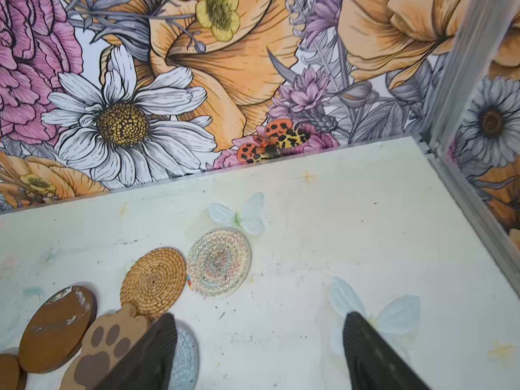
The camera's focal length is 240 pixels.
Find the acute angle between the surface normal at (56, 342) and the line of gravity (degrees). 1 deg
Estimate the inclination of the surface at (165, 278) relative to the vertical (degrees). 88 deg
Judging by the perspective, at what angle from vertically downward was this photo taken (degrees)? 39 deg
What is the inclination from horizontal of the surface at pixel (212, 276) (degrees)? 1 deg
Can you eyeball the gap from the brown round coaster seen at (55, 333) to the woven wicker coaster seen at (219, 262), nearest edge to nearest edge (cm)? 14 cm
